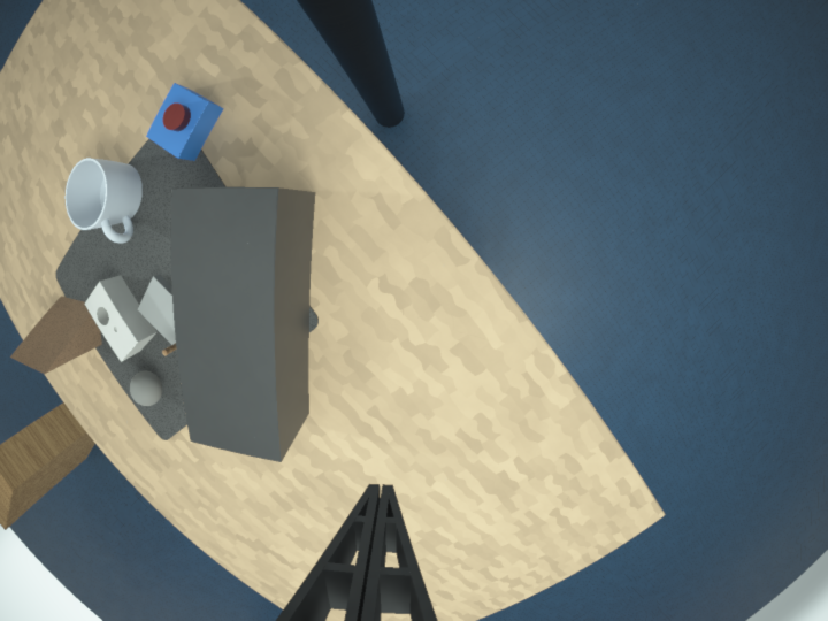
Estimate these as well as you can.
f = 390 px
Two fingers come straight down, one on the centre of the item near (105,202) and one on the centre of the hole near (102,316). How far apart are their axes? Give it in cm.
13.9 centimetres
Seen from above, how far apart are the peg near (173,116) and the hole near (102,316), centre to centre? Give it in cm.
23.9 centimetres
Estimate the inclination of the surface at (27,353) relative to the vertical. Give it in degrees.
27°
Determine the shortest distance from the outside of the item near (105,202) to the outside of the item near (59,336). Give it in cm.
11.6 centimetres
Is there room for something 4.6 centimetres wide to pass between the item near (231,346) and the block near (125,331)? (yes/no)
Yes
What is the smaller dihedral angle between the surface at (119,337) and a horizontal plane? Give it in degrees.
1°
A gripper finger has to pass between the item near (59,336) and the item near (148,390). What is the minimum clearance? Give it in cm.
8.0 centimetres
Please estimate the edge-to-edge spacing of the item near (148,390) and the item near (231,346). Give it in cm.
9.2 centimetres
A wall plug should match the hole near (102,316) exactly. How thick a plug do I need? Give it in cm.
2.3 centimetres
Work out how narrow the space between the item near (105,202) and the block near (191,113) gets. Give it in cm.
4.7 centimetres
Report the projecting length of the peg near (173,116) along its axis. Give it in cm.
1.1 centimetres
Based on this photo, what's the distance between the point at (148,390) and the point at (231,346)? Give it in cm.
19.4 centimetres
